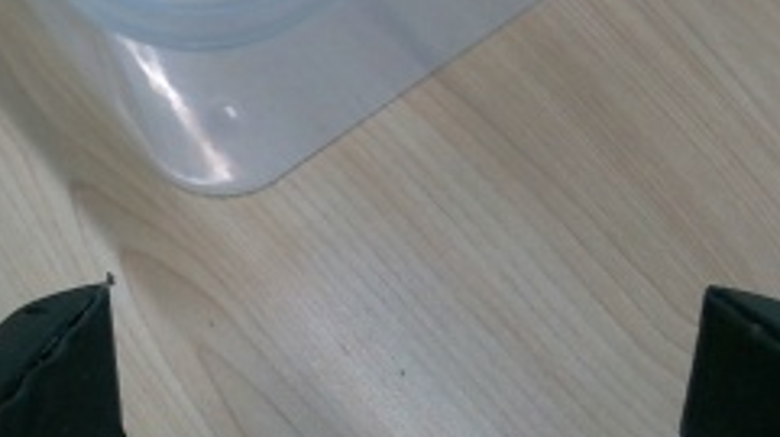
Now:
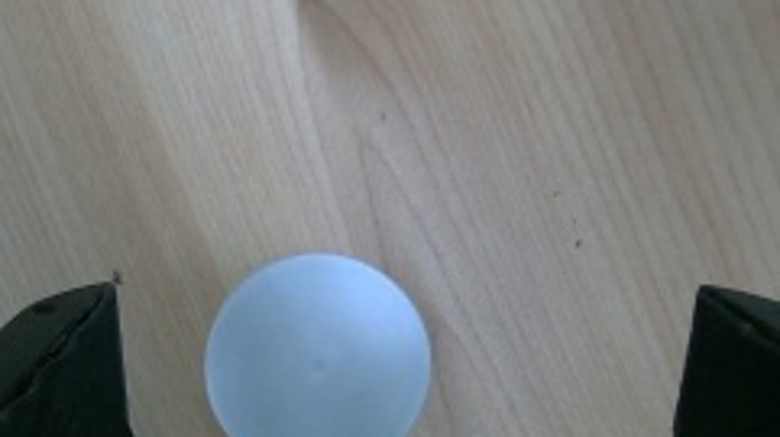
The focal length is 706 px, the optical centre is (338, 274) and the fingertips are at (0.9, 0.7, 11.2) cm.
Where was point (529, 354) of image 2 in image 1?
out of view
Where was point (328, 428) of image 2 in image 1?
out of view
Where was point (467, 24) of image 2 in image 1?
[257, 233]
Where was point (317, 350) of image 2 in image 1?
out of view
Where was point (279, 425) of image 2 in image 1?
out of view
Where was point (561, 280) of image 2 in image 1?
[398, 407]
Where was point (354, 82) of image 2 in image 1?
[181, 305]
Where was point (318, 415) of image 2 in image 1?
out of view
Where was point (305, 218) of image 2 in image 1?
[168, 423]
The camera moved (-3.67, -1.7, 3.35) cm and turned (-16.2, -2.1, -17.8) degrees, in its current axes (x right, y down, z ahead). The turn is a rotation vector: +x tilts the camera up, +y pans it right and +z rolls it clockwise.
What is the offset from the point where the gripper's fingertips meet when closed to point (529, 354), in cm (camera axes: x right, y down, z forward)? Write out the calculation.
Match in image 1: out of view, so can't triangulate
Estimated depth: about 18.6 cm
Right of the camera = (x - centre x) * depth / focal length = (529 - 338) * 18.6 / 706 = 5.0 cm
Down from the camera = (y - centre y) * depth / focal length = (354 - 274) * 18.6 / 706 = 2.1 cm
Offset = (right, down, depth) - fingertips = (5.0, 2.1, 18.6) - (0.9, 0.7, 11.2) = (4.1, 1.4, 7.4) cm
Between the fingers? no
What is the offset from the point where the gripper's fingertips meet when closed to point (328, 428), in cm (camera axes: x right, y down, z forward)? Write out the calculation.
Match in image 1: out of view, so can't triangulate
Estimated depth: about 12.6 cm
Right of the camera = (x - centre x) * depth / focal length = (328 - 338) * 12.6 / 706 = -0.2 cm
Down from the camera = (y - centre y) * depth / focal length = (428 - 274) * 12.6 / 706 = 2.7 cm
Offset = (right, down, depth) - fingertips = (-0.2, 2.7, 12.6) - (0.9, 0.7, 11.2) = (-1.1, 2.0, 1.4) cm
Between the fingers? no
